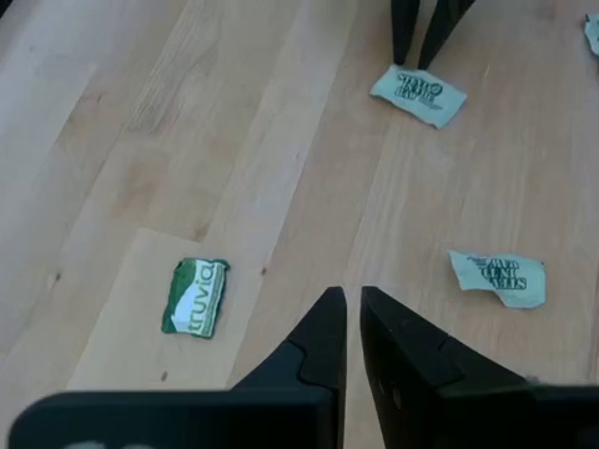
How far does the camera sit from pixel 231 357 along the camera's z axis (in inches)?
9.11

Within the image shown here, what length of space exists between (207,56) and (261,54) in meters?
0.041

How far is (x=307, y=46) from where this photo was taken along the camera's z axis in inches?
11.80

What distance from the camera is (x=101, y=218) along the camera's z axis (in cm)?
27.2

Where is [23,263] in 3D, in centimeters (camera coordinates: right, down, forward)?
(-18.1, 2.6, 26.8)

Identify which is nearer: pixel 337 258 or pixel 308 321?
pixel 308 321

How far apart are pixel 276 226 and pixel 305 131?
0.070m

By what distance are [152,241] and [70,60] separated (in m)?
0.177

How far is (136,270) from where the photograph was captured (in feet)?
0.842

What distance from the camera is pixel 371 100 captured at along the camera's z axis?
277 millimetres

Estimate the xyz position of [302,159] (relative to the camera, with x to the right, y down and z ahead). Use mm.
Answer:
(2, -43, 269)

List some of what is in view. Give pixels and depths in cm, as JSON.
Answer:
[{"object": "green-and-white sachet", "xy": [195, 297], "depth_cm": 23.9}]

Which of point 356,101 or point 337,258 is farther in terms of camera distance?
point 356,101

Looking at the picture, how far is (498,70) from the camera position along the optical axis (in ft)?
0.895

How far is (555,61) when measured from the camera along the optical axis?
0.884ft

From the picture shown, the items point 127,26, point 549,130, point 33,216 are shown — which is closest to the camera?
point 549,130

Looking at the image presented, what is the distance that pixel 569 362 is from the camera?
8.17 inches

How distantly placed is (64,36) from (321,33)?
8.29 inches
